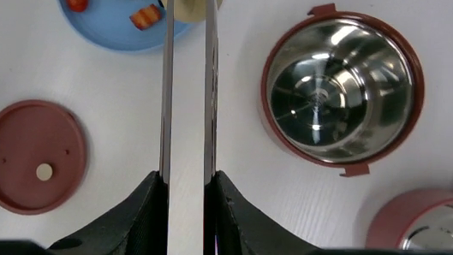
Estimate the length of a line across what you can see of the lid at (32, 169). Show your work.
Physical size ≈ 14.2 cm
Edges: (32, 100), (32, 214)
Apparent size = 214 − 100 = 114 px
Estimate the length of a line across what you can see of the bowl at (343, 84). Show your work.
Physical size ≈ 14.3 cm
Edges: (271, 54), (413, 125)
Apparent size = √((413 − 271)² + (125 − 54)²) = 159 px
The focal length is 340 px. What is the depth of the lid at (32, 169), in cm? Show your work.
Depth = focal length × physical size / apparent size = 340 × 14.2 / 114 = 42.4 cm
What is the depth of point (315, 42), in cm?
35.4
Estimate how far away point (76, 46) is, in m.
0.432
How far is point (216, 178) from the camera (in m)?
0.133
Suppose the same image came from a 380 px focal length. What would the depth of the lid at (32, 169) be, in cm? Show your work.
Depth = focal length × physical size / apparent size = 380 × 14.2 / 114 = 47.3 cm
